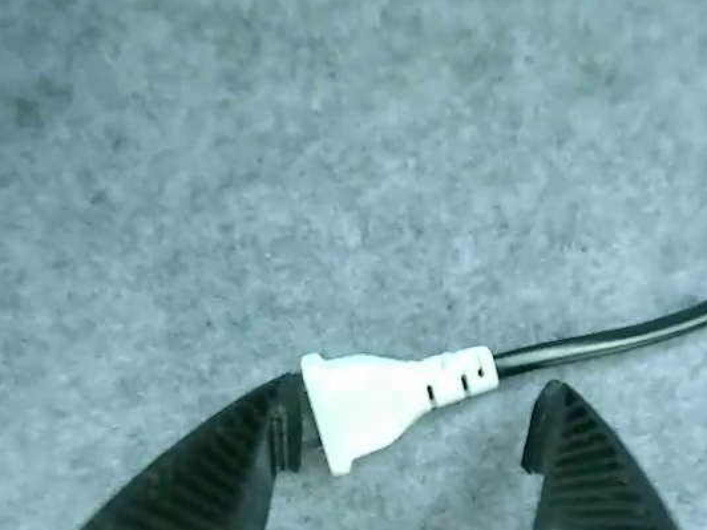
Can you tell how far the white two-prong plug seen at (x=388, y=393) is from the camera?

5.0 inches

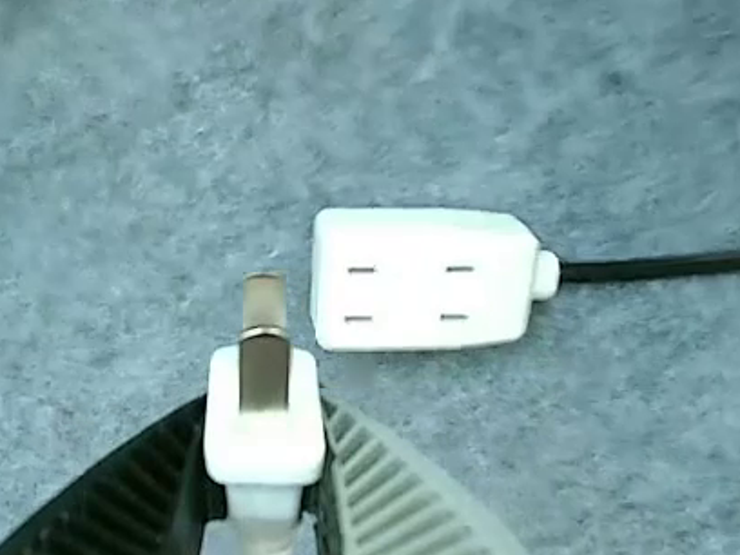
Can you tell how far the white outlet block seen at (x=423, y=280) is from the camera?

7.2 inches

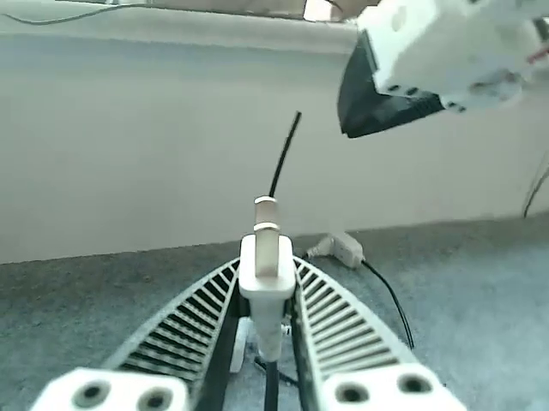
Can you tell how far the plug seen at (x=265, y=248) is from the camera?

4.5 inches

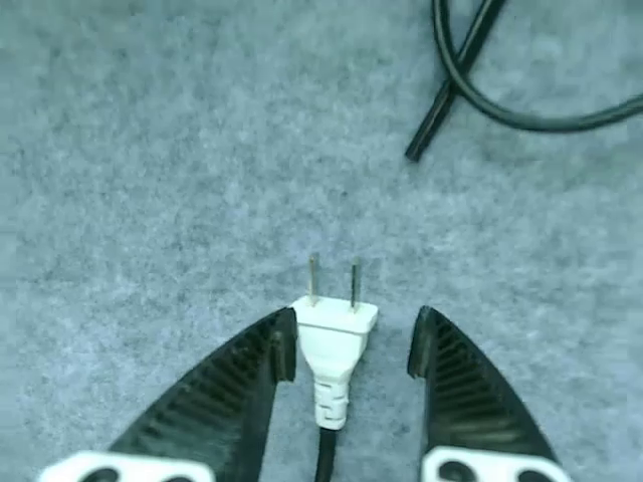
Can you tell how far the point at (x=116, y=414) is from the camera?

6.8 inches

